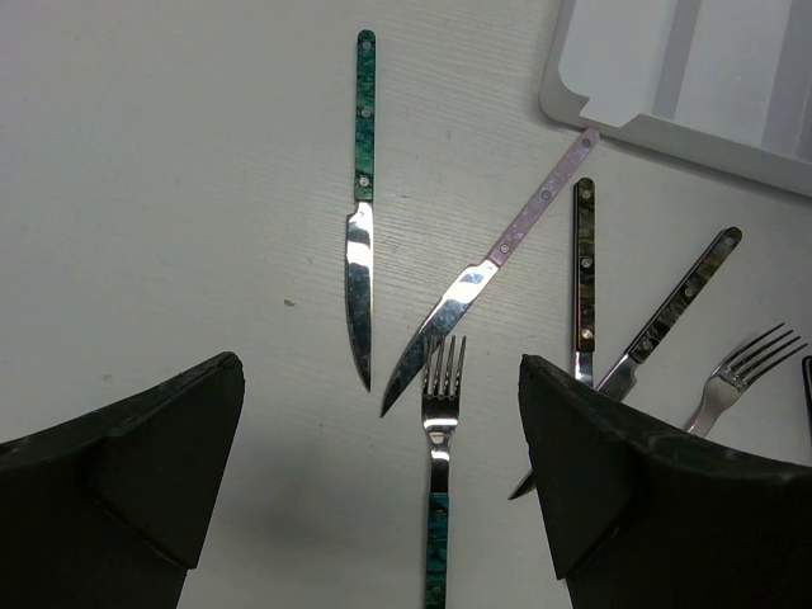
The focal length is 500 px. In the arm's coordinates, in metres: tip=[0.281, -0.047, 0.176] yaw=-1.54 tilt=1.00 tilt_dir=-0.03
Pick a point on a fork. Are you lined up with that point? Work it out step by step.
Fork: at (740, 371)
Spot straight below the gripper: (363, 366)
Gap right in the picture ≈ 0.253 m
Gap up in the picture ≈ -0.002 m
Picture right, in the arm's axes = (cos(yaw), sin(yaw)) = (cos(-1.54), sin(-1.54)) = (0.031, -1.000)
Picture up, in the arm's axes = (-sin(yaw), cos(yaw)) = (1.000, 0.031)
Move = gap right × picture right + gap up × picture up = 0.253 × (0.031, -1.000) + (-0.002) × (1.000, 0.031) = (0.006, -0.253) m
Target = tip + move = (0.281, -0.047) + (0.006, -0.253) = (0.287, -0.300) m
Distance to move = √(0.006² + (-0.253)²) = 0.253 m
Lined up (within 0.02 m)? 0.253 ≥ 0.02, so no
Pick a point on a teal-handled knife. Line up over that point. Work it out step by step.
Teal-handled knife: at (359, 222)
Spot straight below the gripper: (363, 366)
Gap right in the picture ≈ -0.003 m
Gap up in the picture ≈ 0.092 m
Picture right, in the arm's axes = (cos(yaw), sin(yaw)) = (cos(-1.54), sin(-1.54)) = (0.031, -1.000)
Picture up, in the arm's axes = (-sin(yaw), cos(yaw)) = (1.000, 0.031)
Move = gap right × picture right + gap up × picture up = -0.003 × (0.031, -1.000) + 0.092 × (1.000, 0.031) = (0.092, 0.006) m
Target = tip + move = (0.281, -0.047) + (0.092, 0.006) = (0.373, -0.041) m
Distance to move = √(0.092² + 0.006²) = 0.092 m
Lined up before moving (within 0.02 m)? 0.092 ≥ 0.02, so no
